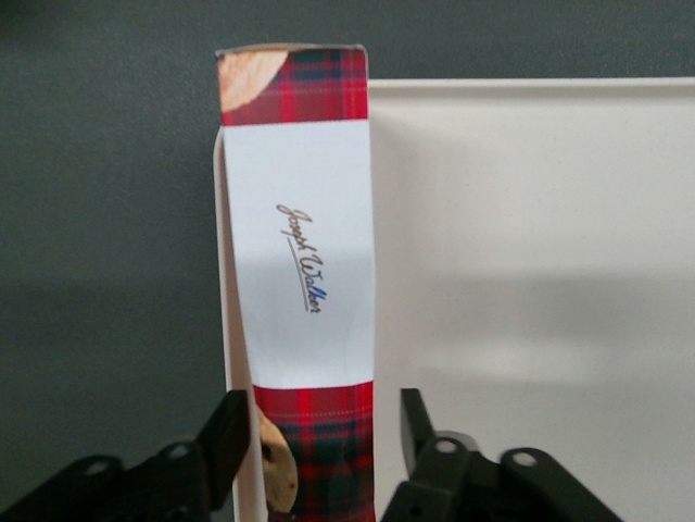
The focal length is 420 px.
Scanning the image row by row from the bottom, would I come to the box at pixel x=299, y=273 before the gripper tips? no
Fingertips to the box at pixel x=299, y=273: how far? 7.0 cm
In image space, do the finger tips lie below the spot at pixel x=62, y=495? no
